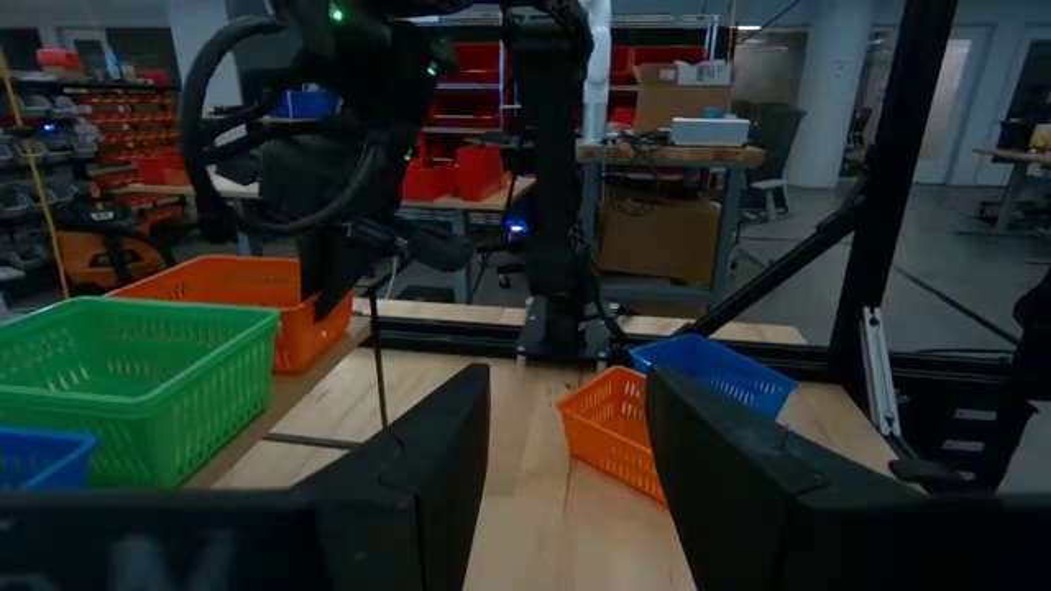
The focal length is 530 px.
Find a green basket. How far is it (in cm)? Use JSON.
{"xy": [140, 371], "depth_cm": 36.3}
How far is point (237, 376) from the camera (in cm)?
31.9
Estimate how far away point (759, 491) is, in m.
0.066
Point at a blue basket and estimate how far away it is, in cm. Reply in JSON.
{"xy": [725, 370], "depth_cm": 65.0}
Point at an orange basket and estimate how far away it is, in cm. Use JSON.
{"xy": [214, 279], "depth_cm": 47.0}
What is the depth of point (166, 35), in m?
4.500
